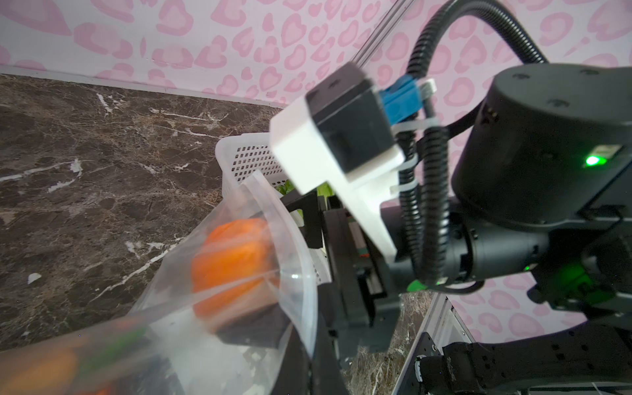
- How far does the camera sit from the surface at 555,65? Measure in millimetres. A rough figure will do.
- Approx. 110 mm
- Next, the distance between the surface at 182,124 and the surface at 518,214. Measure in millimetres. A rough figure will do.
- Approx. 511 mm
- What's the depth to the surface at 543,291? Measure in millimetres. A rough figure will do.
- Approx. 143 mm
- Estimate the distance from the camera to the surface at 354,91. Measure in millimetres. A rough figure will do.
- Approx. 77 mm
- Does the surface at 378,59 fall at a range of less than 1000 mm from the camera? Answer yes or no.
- Yes
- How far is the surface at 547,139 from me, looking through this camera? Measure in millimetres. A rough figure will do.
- Approx. 87 mm
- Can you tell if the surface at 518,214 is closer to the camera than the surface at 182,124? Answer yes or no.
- Yes
